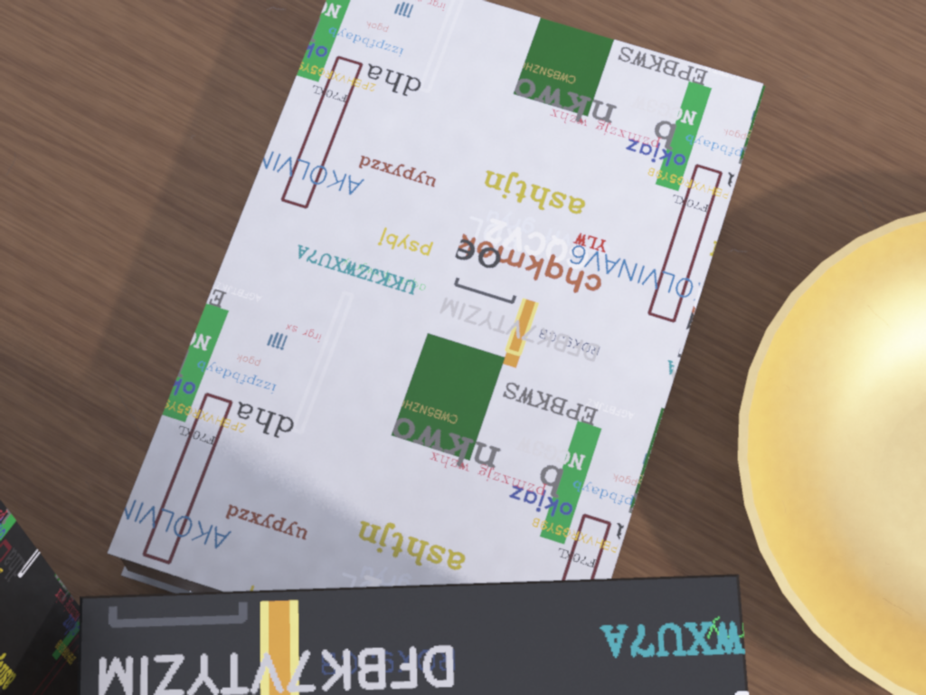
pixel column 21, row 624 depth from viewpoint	483 millimeters
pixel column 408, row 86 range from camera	723 millimeters
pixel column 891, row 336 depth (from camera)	716 millimeters
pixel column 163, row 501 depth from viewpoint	674 millimeters
